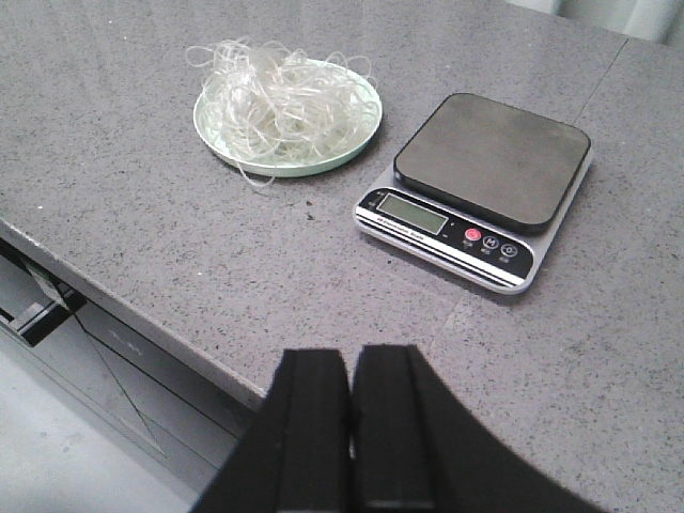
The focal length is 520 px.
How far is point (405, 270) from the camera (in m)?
0.409
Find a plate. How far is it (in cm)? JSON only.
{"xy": [281, 170], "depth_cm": 46.3}
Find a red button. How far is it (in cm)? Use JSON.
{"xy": [473, 234], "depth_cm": 40.6}
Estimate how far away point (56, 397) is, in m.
1.233
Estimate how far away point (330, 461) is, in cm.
7.6
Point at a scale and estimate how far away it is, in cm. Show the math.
Position in the image: (473, 198)
Edge pixels: (402, 148), (561, 222)
Size in the image = sqrt((561 - 402)^2 + (222 - 148)^2) = 175 px
Physical size: about 14.1 cm
Distance from the camera = focal length * physical size / size in the image = 520 * 14.1 / 175 = 41.9 cm
